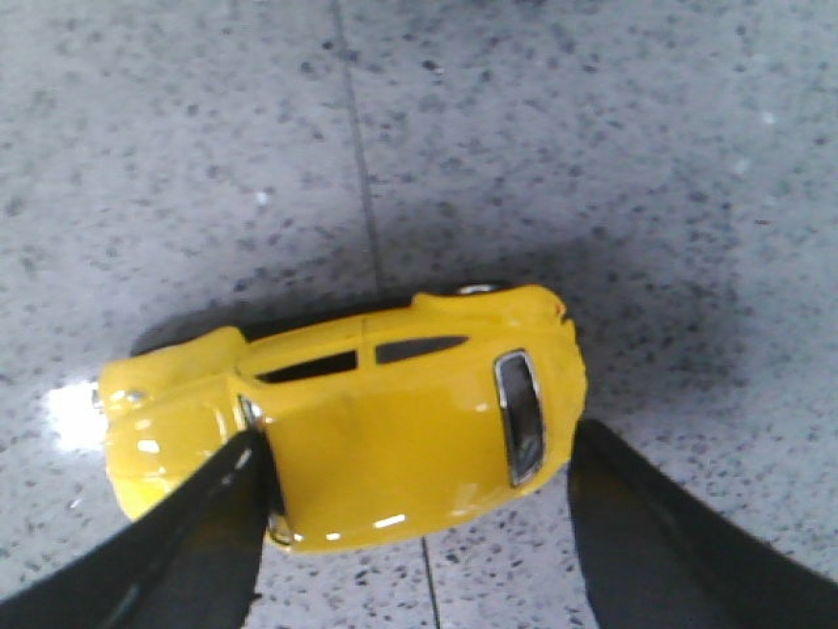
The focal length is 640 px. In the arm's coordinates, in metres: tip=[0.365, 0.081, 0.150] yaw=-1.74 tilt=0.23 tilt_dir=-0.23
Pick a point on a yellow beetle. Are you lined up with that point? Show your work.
Yellow beetle: at (411, 418)
Going straight down, the gripper lands at: (431, 476)
Error right in the image ≈ -0.003 m
Error up in the image ≈ 0.012 m
Image right, in the arm's axes = (cos(yaw), sin(yaw)) = (cos(-1.74), sin(-1.74)) = (-0.168, -0.986)
Image up, in the arm's axes = (-sin(yaw), cos(yaw)) = (0.986, -0.168)
Move = error right × image right + error up × image up = -0.003 × (-0.168, -0.986) + 0.012 × (0.986, -0.168) = (0.012, 0.001) m
Goal = tip + move = (0.365, 0.081) + (0.012, 0.001) = (0.377, 0.082) m
Distance to move = √(0.012² + 0.001²) = 0.012 m
Lined up (within 0.02 m)? 0.012 < 0.02, so yes
